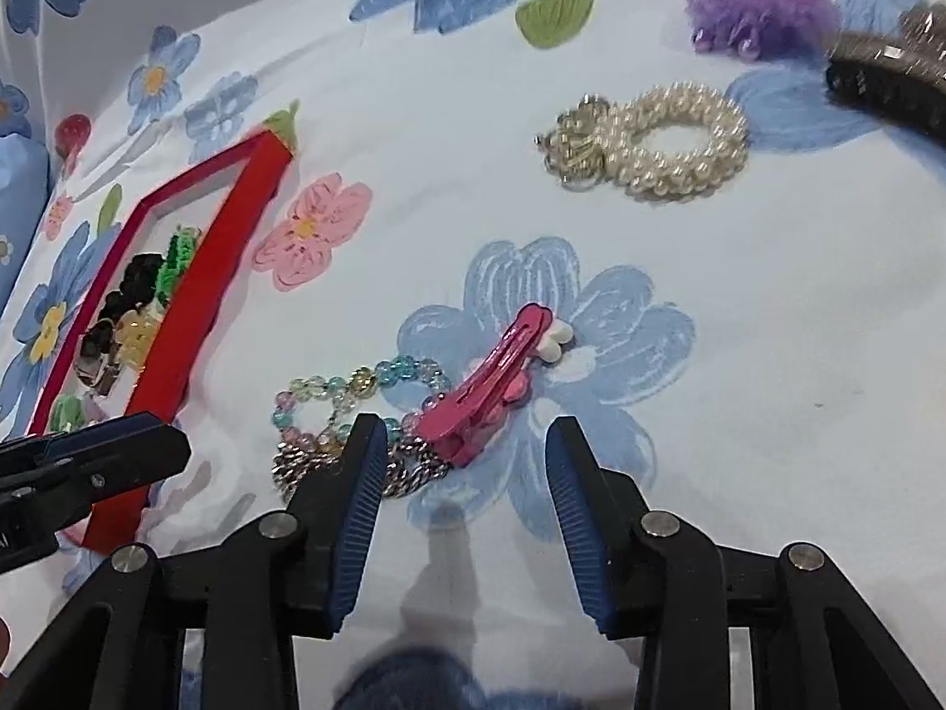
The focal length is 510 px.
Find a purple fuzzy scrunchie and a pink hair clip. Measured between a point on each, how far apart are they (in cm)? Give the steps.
Purple fuzzy scrunchie: pixel (754, 6), depth ~ 17.8 cm
Pink hair clip: pixel (450, 425), depth ~ 15.5 cm
Offset in the image plane ~ 22.2 cm
Depth offset = 17.8 - 15.5 = 2.3 cm
Total distance = sqrt(offset in the image plane**2 + depth offset**2) = sqrt(22.2**2 + 2.3**2) = 22.3 cm
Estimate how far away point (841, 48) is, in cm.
14.2
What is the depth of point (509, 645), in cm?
10.6
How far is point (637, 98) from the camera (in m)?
0.195
